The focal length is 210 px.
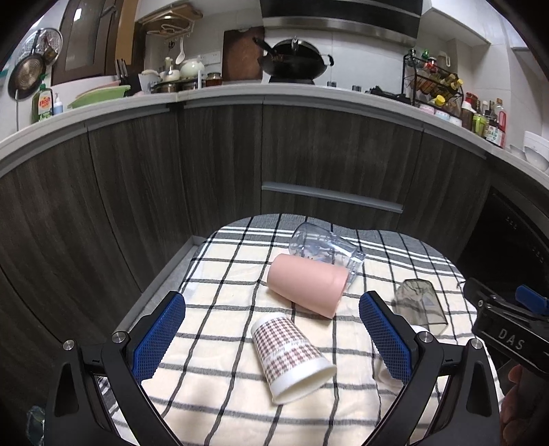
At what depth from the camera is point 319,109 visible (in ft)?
2.024

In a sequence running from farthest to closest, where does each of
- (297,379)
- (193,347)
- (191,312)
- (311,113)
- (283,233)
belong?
1. (311,113)
2. (283,233)
3. (191,312)
4. (193,347)
5. (297,379)

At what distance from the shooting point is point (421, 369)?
0.047 meters

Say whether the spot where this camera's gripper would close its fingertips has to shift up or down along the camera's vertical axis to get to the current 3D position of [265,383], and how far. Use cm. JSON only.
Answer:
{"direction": "down", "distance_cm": 13.8}

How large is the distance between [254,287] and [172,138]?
758 millimetres

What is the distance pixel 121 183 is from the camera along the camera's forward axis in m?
0.549

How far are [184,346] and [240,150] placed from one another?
0.718m

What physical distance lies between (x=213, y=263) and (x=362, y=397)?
12.49 inches

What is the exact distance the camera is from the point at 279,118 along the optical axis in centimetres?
66.9

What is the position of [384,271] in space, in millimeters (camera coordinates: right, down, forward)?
(214, 73, 358)

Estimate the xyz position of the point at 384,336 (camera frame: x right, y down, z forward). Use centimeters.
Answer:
(5.0, 4.6, 7.7)

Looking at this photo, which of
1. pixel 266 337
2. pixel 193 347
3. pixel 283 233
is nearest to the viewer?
pixel 266 337

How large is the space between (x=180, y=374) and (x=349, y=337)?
226 mm

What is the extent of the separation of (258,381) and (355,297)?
0.655ft

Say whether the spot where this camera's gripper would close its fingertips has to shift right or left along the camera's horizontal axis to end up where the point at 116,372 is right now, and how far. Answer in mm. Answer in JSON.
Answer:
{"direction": "left", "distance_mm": 52}

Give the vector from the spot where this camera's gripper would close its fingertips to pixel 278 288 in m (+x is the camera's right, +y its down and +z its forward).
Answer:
(0.009, 0.041, 0.156)

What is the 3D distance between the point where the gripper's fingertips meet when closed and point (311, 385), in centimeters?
15.3

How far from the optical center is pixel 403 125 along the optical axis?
562 millimetres

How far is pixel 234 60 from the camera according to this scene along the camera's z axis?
96.9cm

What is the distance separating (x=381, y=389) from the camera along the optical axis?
180mm

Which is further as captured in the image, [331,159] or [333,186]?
[333,186]

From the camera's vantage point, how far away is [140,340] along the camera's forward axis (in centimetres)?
6.3

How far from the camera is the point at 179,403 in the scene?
163 millimetres

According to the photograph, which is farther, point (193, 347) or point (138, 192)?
point (138, 192)

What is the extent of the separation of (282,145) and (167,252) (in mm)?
681

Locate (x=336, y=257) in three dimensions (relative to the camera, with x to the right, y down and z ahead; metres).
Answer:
(0.094, 0.036, 0.300)

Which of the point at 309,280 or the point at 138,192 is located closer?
the point at 309,280
